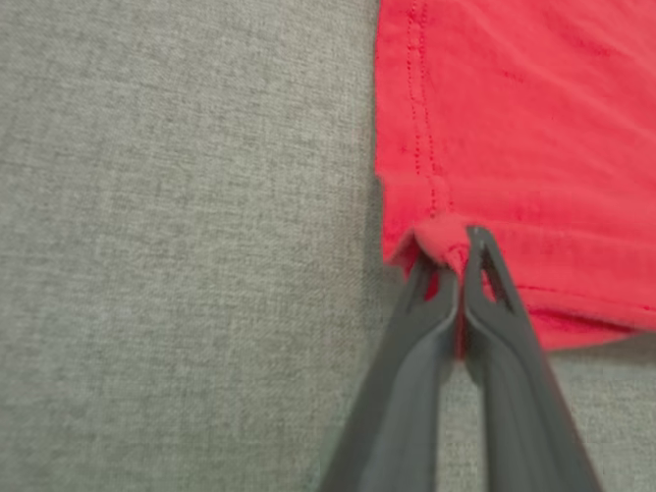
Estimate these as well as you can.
please estimate depth for the spot at pixel (259, 1)
No need to be exact. Don't use digits. -> one hundred sixty-one millimetres
How far is it from the spot at pixel (219, 447) over to the spot at pixel (259, 1)? No need to be exact. Don't use digits. -> one hundred thirty-three millimetres
The spot at pixel (219, 447) and the spot at pixel (371, 75): how much farther off is the second one? No need to be exact. Don't use digits. -> forty-six millimetres
Depth estimate for the spot at pixel (455, 56), please. No need to be exact. Don't use digits. -> one hundred seventy-two millimetres
